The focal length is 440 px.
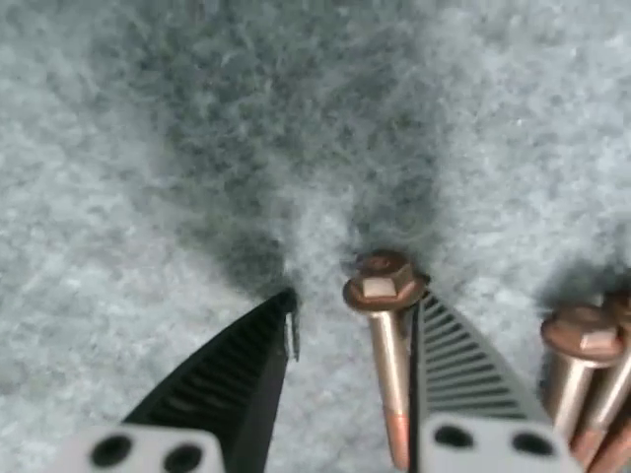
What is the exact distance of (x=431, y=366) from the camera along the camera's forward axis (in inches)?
3.67

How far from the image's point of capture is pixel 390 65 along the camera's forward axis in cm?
10.6

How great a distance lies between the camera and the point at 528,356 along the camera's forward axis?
13.7 centimetres

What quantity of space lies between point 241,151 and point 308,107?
0.063 feet

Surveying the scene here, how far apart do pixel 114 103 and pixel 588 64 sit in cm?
11.5

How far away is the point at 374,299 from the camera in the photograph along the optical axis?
114 millimetres

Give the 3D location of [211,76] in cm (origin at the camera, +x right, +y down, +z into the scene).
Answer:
(-2.4, -3.7, 10.2)

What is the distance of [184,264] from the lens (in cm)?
11.5

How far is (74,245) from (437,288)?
96 millimetres

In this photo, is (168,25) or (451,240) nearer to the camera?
(168,25)

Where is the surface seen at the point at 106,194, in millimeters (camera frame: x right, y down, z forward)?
(-50, -10, 107)

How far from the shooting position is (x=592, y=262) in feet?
0.422

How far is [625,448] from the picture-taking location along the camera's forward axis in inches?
5.67

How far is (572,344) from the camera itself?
0.122 metres

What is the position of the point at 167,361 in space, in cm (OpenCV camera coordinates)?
(-4.1, 3.5, 12.4)

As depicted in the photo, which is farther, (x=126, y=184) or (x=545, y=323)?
(x=545, y=323)

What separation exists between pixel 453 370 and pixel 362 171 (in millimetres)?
51

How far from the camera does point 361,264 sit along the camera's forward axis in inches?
4.68

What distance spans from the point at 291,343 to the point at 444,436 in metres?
0.056

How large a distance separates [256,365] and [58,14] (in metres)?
0.087
